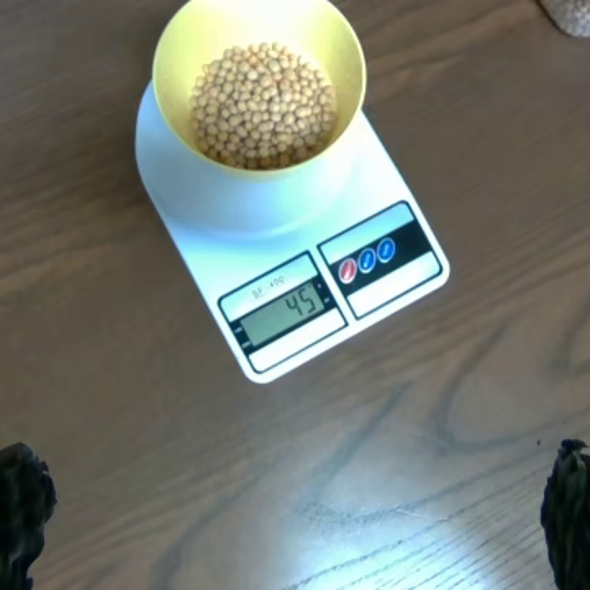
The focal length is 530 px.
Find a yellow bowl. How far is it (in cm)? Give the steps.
Position in the image: (194, 46)
Endpoints: (154, 88), (364, 88)
Size in pixels = 364 - 154 = 210 px
True size: about 11.8 cm
Depth = focal length * true size / size in pixels = 530 * 11.8 / 210 = 29.8 cm
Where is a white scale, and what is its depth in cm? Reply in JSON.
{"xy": [300, 285], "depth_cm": 34.2}
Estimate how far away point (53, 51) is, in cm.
38.3
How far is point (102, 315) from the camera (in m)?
0.355
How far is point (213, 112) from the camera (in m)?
0.326
